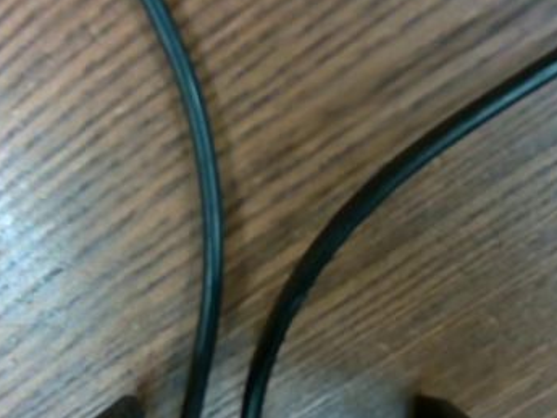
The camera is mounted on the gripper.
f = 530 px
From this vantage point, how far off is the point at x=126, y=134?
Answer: About 8.5 cm
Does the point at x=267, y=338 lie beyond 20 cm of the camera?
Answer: No
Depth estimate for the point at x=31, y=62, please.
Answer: About 8.3 cm
